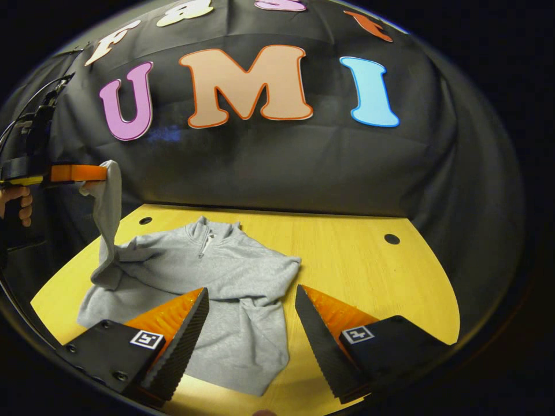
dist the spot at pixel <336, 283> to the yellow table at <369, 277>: 8.8 cm
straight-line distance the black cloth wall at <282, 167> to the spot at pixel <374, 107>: 38.1 cm
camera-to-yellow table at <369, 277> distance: 36.2 cm
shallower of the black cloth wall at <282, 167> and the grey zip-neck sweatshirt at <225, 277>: The grey zip-neck sweatshirt
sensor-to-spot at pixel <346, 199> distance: 58.2 cm
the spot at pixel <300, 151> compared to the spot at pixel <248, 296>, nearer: The spot at pixel <248, 296>
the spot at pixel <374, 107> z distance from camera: 43.2 cm
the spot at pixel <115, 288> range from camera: 25.4 cm
